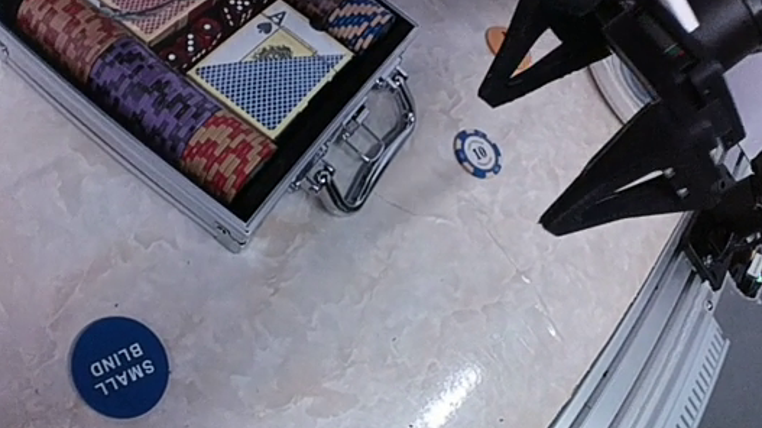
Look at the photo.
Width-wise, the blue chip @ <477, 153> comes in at 40 mm.
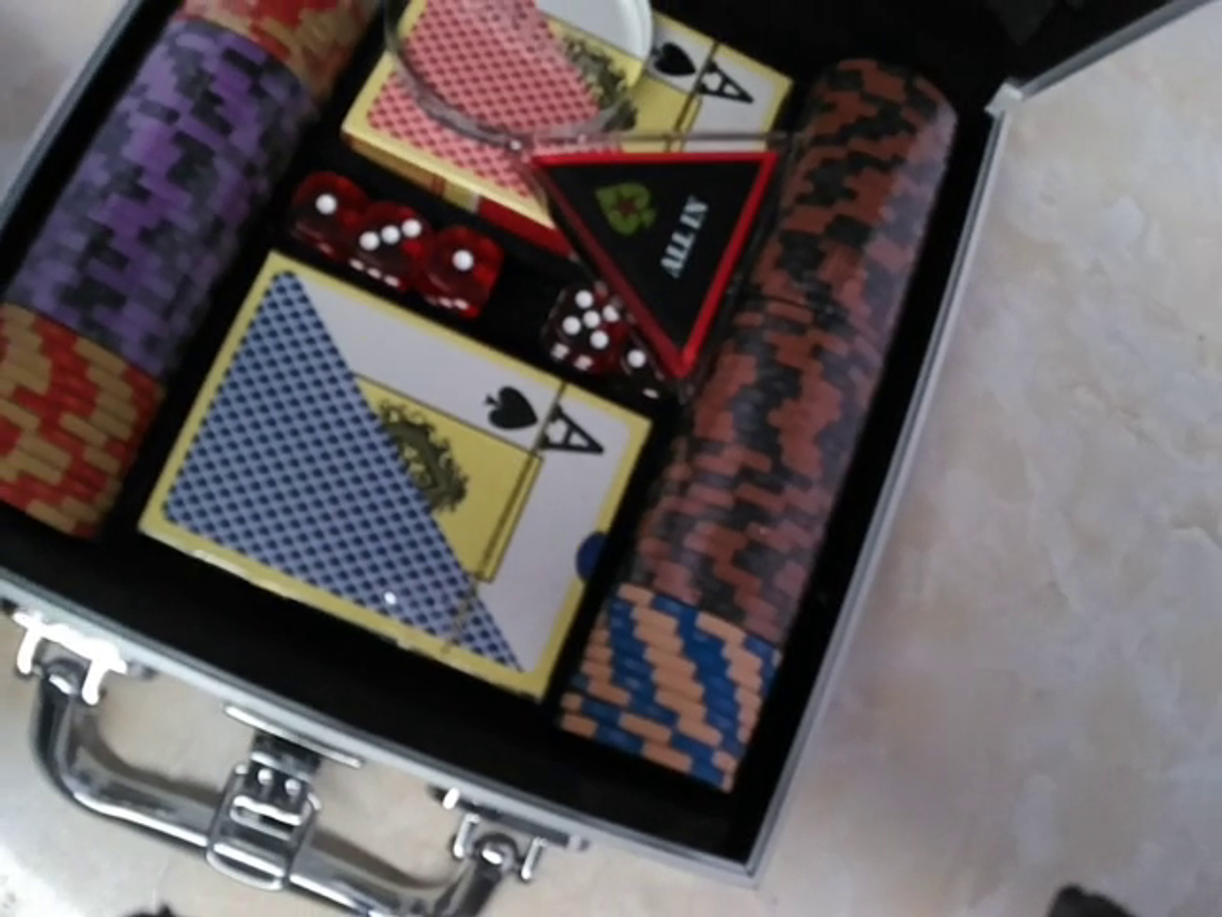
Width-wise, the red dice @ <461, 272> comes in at 16 mm.
